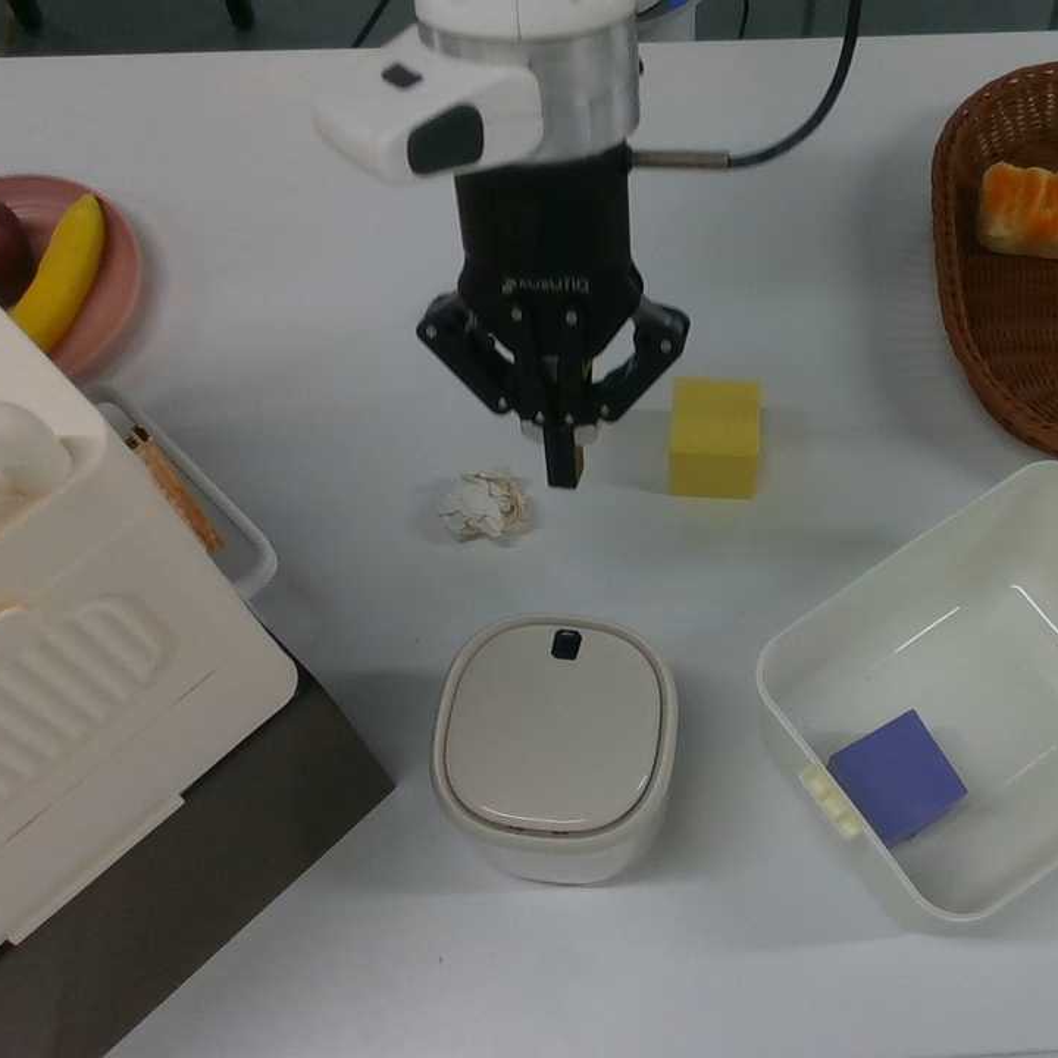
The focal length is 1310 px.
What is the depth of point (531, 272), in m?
0.554
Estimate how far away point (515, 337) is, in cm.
59.8
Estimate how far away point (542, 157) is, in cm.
53.1
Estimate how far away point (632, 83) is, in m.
0.529
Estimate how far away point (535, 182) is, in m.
0.531
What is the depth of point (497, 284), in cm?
59.0
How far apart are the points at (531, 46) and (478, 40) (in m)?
0.020
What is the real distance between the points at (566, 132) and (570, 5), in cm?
4.8
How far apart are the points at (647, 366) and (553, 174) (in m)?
0.104
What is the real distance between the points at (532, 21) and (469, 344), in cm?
17.3
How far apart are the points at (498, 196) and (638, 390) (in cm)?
11.7
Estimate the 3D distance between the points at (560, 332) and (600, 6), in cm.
14.8
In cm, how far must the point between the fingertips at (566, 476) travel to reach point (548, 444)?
2.9
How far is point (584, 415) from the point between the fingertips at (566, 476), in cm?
4.6
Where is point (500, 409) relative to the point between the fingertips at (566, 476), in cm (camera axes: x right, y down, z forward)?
-2.8, -3.1, -3.5
